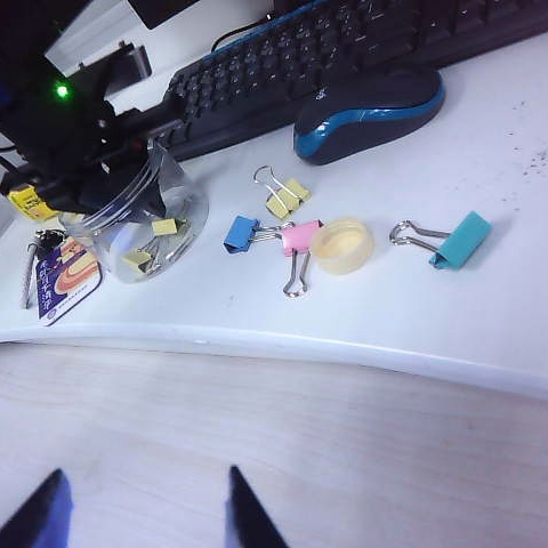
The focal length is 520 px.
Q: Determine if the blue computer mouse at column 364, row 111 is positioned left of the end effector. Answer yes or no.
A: No
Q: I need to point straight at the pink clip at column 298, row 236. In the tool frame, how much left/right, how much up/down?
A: Right: 6.4 centimeters, then down: 6.2 centimeters
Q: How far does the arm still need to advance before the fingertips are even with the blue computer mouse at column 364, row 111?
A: About 26.3 centimeters
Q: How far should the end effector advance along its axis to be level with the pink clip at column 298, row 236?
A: About 21.5 centimeters
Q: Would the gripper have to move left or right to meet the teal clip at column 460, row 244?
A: Right
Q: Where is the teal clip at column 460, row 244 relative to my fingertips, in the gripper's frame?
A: Right: 12.2 centimeters, then down: 2.9 centimeters, then forward: 14.5 centimeters
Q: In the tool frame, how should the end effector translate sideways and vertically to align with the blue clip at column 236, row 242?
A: Right: 2.9 centimeters, then down: 8.2 centimeters
